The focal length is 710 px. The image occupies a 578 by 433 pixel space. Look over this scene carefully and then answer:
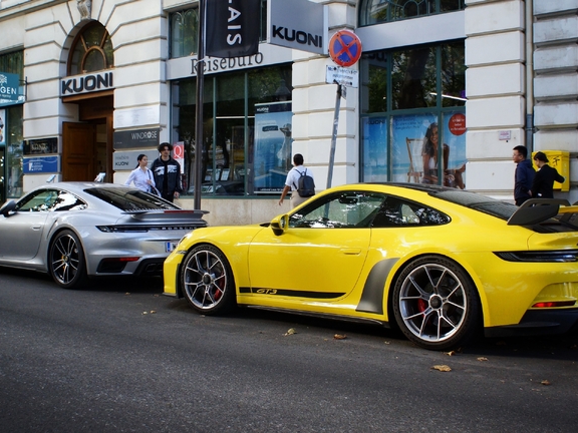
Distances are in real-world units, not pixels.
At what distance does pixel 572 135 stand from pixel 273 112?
7.20 metres

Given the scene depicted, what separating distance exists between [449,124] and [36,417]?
37.6 feet

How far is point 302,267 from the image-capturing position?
20.9ft

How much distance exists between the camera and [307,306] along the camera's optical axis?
6.35 m

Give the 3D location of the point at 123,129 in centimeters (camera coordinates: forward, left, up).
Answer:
(2003, 467, 245)

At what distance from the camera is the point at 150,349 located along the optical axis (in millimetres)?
5567

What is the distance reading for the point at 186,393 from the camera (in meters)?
4.35

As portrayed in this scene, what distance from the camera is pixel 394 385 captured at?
4595 mm

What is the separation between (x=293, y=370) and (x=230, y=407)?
974mm

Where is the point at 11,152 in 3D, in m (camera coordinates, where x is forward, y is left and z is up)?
(24.99, 9.80, 2.25)

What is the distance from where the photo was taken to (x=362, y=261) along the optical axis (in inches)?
235

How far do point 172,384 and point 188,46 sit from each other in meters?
15.5

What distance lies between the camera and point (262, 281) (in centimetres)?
671

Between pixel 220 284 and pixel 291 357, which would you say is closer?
pixel 291 357

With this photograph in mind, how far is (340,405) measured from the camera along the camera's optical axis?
4131 millimetres

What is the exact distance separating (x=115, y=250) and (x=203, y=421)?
17.1 feet

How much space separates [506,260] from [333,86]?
35.2 feet

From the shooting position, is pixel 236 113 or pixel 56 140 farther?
pixel 56 140

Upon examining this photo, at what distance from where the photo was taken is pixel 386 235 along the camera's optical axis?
5.94 meters

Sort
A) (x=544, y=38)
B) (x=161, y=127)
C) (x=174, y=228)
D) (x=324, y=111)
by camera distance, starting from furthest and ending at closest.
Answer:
(x=161, y=127)
(x=324, y=111)
(x=544, y=38)
(x=174, y=228)

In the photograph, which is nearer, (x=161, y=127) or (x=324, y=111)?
(x=324, y=111)

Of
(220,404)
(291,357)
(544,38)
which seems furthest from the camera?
(544,38)

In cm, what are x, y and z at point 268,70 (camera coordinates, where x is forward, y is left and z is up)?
(1706, 49, 351)
